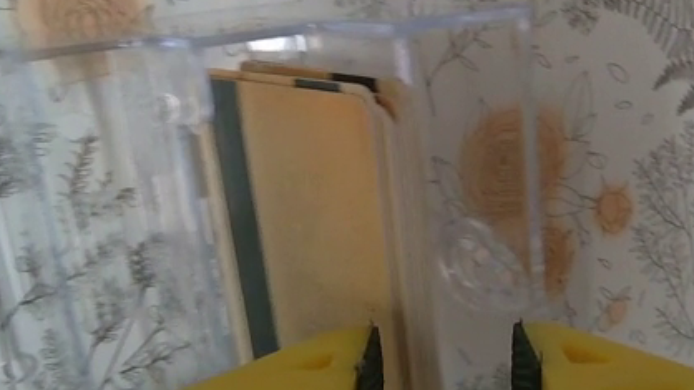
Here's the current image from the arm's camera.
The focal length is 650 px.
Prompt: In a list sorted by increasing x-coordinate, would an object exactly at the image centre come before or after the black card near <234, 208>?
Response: after

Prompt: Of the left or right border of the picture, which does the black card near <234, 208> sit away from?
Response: right

